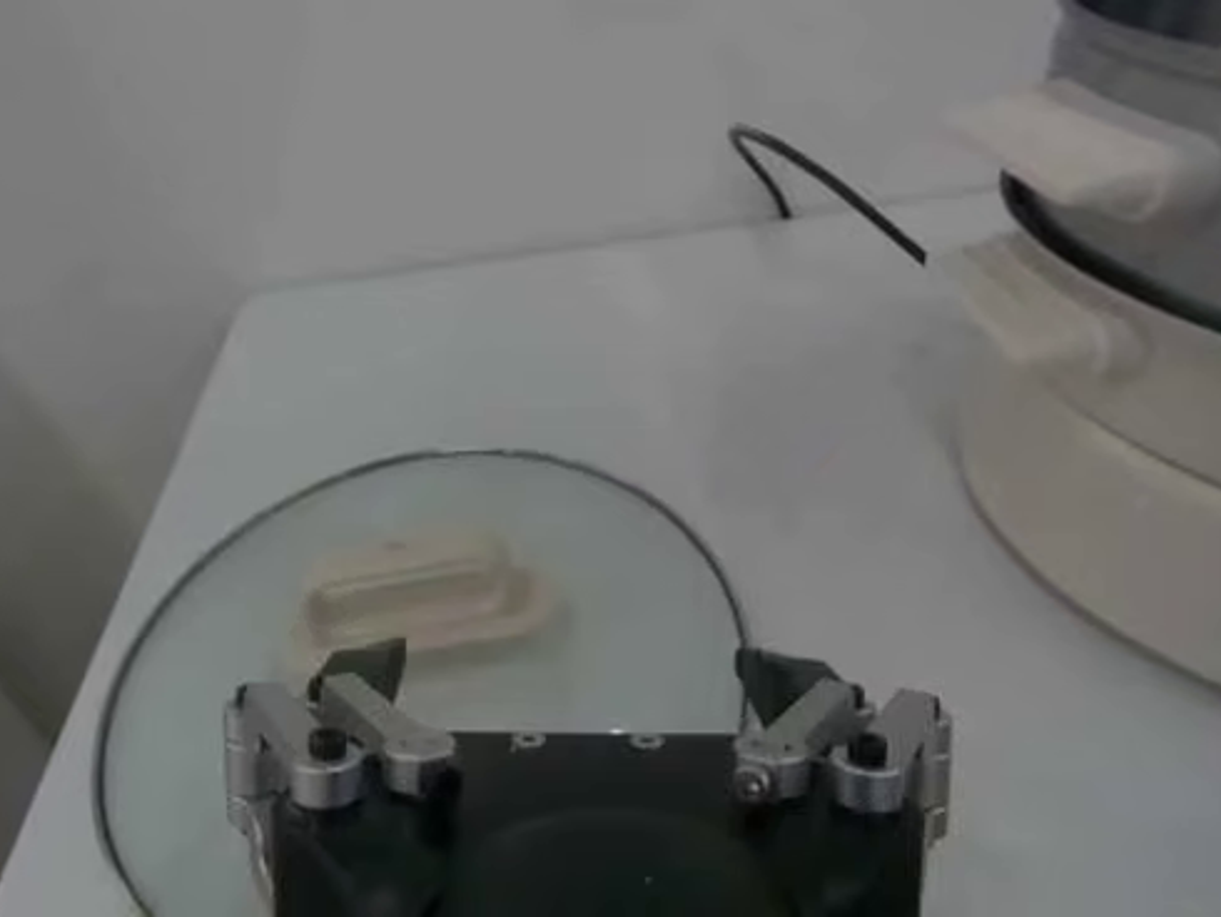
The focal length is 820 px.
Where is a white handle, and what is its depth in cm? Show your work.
Position in the image: (1110, 160)
Opposite edges: (979, 107), (1204, 200)
Size in pixels = √((1204 - 979)² + (200 - 107)²) = 243 px
True size ≈ 7.5 cm
Distance = focal length · true size / size in pixels = 820 · 7.5 / 243 = 25.3 cm
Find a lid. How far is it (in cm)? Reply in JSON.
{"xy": [611, 664], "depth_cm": 33.6}
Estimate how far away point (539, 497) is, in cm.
41.9
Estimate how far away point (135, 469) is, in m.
0.71
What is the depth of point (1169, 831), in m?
0.26
